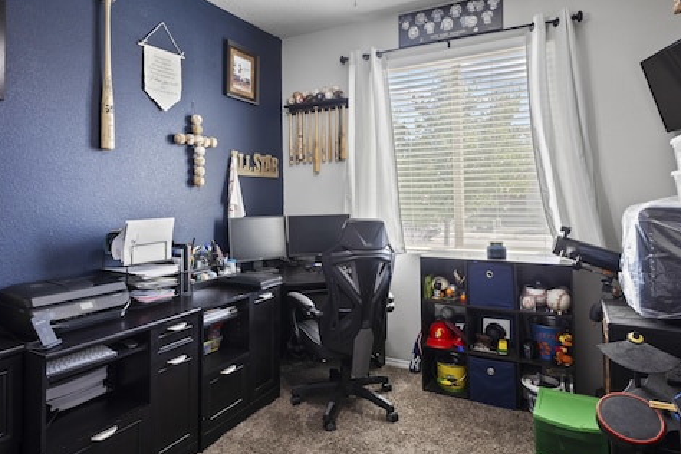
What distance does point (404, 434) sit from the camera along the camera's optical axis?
236 cm

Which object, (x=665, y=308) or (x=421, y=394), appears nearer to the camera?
(x=665, y=308)

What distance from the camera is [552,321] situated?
266 centimetres

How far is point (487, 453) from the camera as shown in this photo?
2.19 metres

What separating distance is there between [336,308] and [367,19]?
7.83ft

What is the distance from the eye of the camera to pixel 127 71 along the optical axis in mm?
2344

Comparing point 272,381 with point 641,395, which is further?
point 272,381

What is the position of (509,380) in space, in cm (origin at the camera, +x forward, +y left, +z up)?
(264, -107, -96)

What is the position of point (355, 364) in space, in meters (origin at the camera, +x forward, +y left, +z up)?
(2.44, -0.09, -0.80)

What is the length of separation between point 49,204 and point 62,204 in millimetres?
63

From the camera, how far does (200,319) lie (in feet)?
7.08

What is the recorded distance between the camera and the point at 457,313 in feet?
9.88

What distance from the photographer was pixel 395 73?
3.25 meters

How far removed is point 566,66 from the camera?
2582 millimetres

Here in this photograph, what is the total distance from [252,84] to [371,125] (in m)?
1.06

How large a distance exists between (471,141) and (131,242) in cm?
238

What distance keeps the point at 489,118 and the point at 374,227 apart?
1.30 metres

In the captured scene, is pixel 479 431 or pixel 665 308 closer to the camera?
pixel 665 308

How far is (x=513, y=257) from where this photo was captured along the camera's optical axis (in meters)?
2.87

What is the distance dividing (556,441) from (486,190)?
1616 millimetres

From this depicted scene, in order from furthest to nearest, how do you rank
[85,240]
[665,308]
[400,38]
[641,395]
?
[400,38] → [85,240] → [665,308] → [641,395]

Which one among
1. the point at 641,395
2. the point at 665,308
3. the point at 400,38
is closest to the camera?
the point at 641,395

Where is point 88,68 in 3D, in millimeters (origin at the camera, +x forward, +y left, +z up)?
(2139, 1380, 873)
